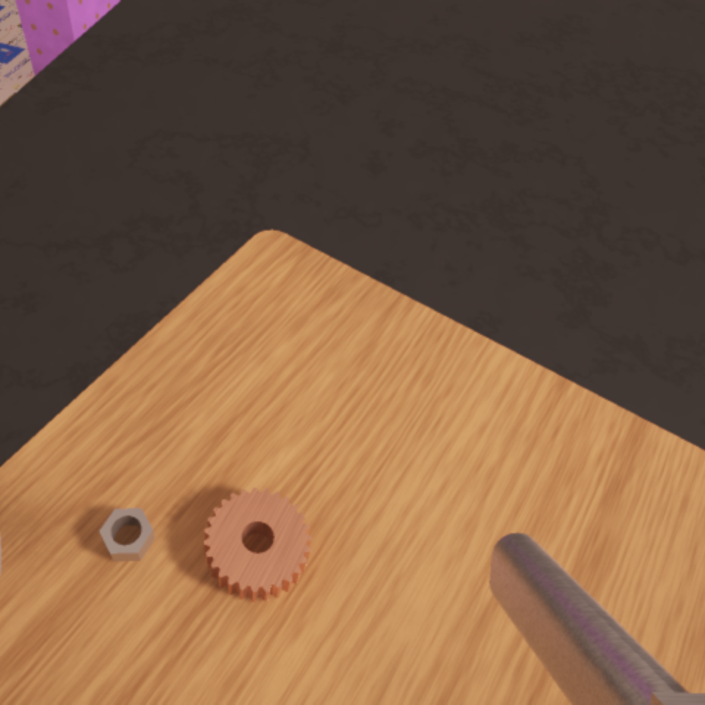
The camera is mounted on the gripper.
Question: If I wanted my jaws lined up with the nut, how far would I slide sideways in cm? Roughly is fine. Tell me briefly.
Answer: Close to 5 cm left.

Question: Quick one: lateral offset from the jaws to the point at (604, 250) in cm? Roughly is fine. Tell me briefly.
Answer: It comes to 18 cm right.

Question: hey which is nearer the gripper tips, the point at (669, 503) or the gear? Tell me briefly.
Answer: That's the gear.

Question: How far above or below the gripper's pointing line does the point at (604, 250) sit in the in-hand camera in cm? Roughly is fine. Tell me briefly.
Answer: Approximately 7 cm up.

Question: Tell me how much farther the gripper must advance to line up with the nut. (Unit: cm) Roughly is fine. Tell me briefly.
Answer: Approximately 9 cm.

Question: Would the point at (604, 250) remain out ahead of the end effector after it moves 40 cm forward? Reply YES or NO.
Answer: NO

